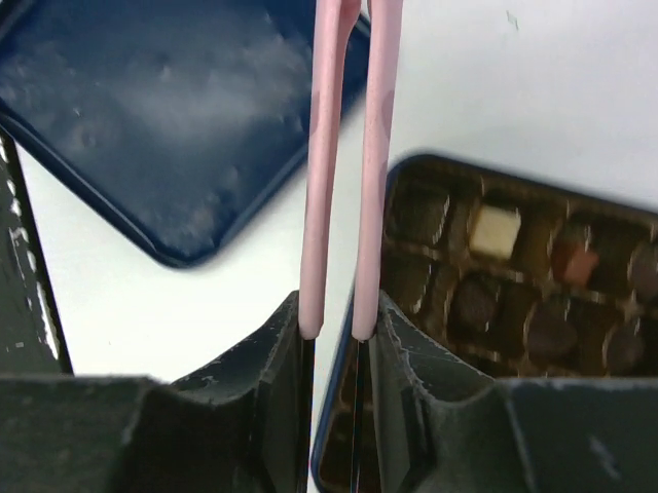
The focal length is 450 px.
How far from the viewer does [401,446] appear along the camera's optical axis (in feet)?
0.22

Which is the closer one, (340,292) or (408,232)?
(408,232)

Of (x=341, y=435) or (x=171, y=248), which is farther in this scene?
(x=171, y=248)

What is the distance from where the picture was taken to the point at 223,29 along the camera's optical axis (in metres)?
0.26

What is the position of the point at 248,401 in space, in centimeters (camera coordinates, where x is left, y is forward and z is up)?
(1.0, 5.8, -2.0)

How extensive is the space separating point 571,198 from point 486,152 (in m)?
0.06

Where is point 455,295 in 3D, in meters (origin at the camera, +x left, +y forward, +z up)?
(-0.067, 0.231, -0.026)

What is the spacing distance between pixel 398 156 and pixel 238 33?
118 millimetres

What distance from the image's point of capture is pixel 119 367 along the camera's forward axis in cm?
27.9

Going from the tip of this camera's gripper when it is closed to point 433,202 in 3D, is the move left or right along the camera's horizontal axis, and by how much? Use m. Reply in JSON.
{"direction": "right", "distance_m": 0.052}

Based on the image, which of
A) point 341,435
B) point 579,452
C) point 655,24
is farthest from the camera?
point 655,24

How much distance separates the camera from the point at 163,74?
26.4cm

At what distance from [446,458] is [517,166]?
0.799ft

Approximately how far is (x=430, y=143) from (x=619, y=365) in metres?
0.16

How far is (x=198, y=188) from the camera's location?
0.876 ft

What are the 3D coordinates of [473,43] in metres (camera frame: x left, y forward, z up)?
(-0.085, 0.257, 0.119)

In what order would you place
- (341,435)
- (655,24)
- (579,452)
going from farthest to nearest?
(655,24)
(341,435)
(579,452)

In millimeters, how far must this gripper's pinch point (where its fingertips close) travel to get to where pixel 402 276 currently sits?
88

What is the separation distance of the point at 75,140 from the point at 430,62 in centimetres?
21.6

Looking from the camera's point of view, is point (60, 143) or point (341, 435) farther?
point (60, 143)

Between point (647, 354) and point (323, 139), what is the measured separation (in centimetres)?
22.3

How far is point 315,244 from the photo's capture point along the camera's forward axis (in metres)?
0.11

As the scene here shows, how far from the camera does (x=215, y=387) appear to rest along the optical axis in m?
0.07

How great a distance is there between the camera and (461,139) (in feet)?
0.86

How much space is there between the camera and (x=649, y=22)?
25.2 centimetres

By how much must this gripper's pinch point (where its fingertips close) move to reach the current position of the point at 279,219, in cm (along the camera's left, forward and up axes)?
(3.3, 11.9, 3.4)

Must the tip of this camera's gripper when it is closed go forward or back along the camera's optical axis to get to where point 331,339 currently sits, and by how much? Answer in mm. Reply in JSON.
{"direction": "forward", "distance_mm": 122}
